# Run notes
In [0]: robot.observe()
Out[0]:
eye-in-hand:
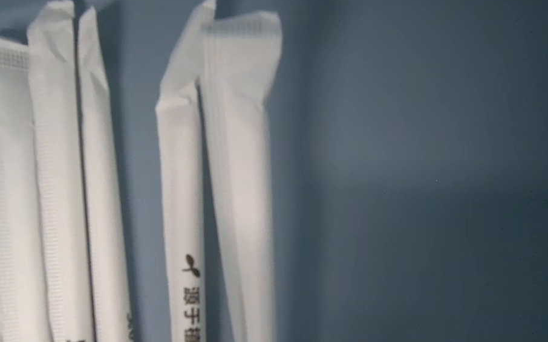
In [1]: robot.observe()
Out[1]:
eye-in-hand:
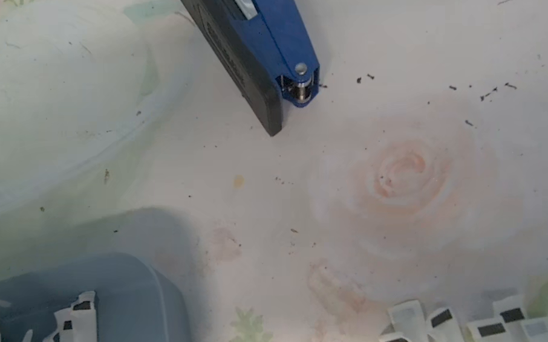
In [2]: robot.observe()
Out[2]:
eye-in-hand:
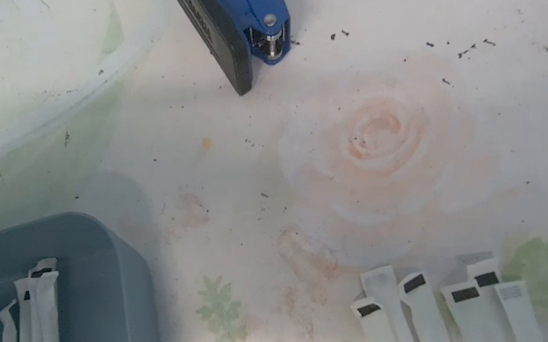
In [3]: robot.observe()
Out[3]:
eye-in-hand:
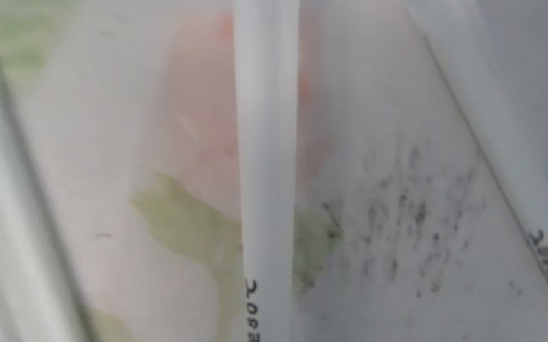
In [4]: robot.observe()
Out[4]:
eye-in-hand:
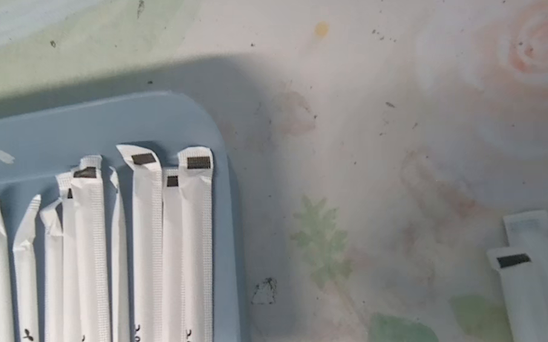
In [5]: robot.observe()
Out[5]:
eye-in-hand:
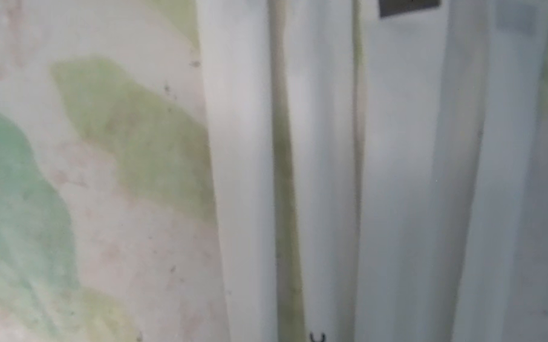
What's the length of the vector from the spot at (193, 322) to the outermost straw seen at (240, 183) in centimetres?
approx. 3.0 cm
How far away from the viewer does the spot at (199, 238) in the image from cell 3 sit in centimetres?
approx. 10.5 cm
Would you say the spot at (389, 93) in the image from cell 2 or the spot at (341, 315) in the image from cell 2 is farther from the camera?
the spot at (389, 93) in the image from cell 2
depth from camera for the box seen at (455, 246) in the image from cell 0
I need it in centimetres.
approx. 9.4 cm
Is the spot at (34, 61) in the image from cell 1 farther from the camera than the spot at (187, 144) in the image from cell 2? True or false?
true
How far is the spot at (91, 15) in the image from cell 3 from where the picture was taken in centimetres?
approx. 10.4 cm
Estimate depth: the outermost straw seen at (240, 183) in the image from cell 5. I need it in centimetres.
approx. 8.0 cm
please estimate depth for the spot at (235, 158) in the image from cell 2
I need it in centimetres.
approx. 21.9 cm
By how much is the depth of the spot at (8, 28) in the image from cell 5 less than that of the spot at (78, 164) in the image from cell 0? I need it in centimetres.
3.2 cm
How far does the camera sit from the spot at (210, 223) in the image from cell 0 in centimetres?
approx. 10.1 cm
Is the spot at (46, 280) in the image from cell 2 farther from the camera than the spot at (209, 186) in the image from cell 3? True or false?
true
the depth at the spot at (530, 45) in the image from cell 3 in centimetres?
approx. 10.8 cm
